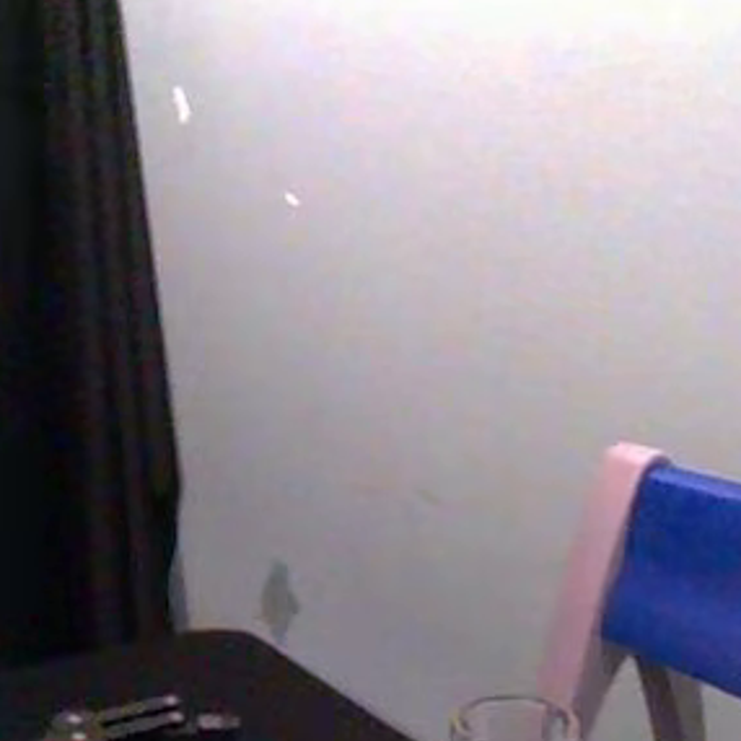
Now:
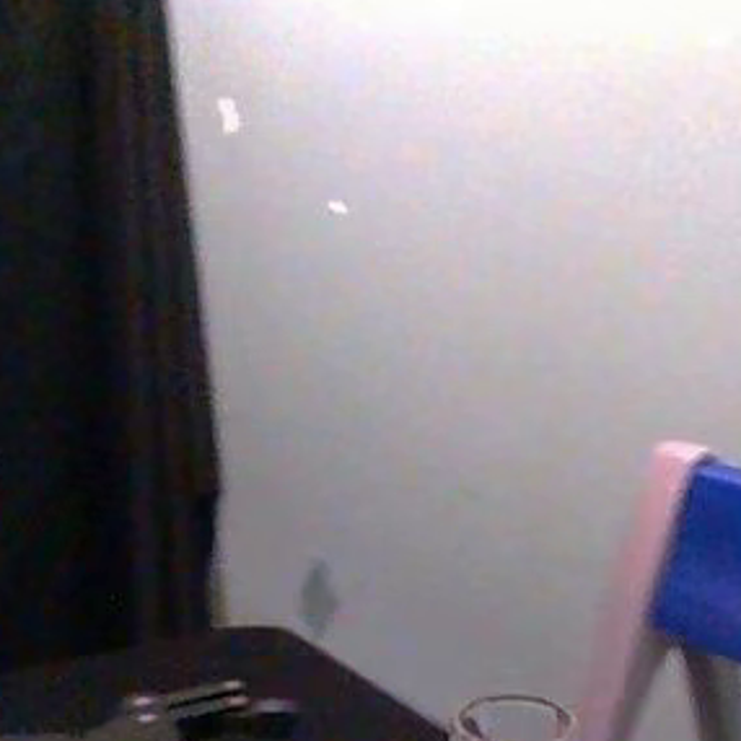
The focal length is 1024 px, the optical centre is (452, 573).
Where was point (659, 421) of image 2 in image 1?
[615, 423]
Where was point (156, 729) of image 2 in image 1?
out of view
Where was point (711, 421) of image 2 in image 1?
[668, 424]
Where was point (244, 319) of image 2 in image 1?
[199, 316]
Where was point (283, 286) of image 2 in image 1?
[238, 282]
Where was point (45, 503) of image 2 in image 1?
out of view
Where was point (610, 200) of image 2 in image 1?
[565, 193]
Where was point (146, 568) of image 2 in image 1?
[100, 572]
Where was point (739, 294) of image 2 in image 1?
[697, 290]
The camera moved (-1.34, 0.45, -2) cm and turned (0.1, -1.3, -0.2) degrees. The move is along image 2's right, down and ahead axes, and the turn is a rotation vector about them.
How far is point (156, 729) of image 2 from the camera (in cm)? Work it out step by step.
Same point in image 1: out of view, so can't triangulate
Estimated depth ≈ 43.8 cm
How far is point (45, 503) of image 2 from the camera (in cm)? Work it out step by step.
Same point in image 1: out of view, so can't triangulate
Estimated depth ≈ 97.5 cm
